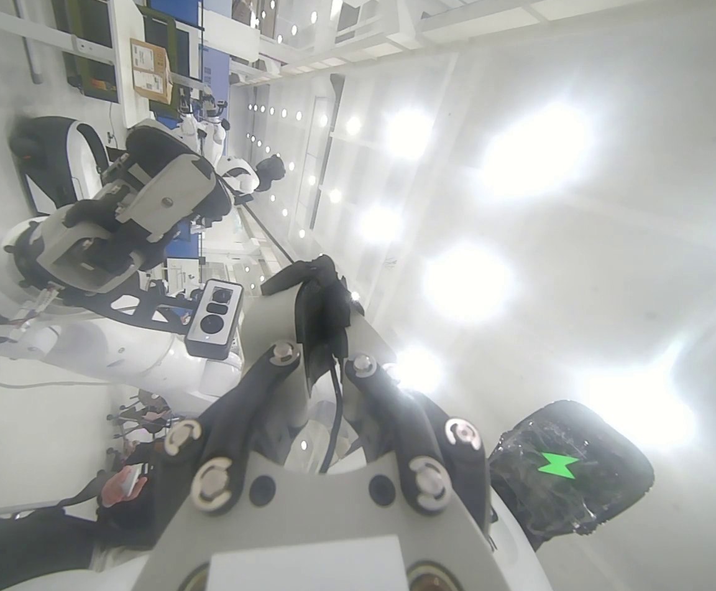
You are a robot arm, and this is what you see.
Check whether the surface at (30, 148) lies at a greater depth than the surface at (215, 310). yep
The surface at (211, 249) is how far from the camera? about 26.2 feet
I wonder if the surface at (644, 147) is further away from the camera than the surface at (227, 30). nope
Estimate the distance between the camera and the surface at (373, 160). about 23.0 feet
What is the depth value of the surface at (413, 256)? about 20.6 feet
